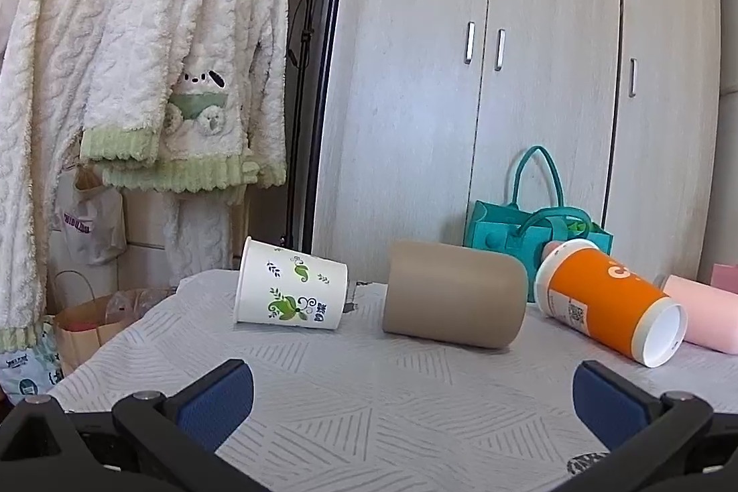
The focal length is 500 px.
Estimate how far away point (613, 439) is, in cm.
11.1
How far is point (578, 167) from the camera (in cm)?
113.2
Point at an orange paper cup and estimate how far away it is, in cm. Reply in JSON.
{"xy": [582, 285], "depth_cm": 42.4}
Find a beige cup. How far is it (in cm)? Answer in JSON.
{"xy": [455, 295], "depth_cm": 35.9}
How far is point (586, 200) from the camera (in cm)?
114.9
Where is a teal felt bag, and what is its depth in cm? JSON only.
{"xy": [500, 228], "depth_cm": 93.1}
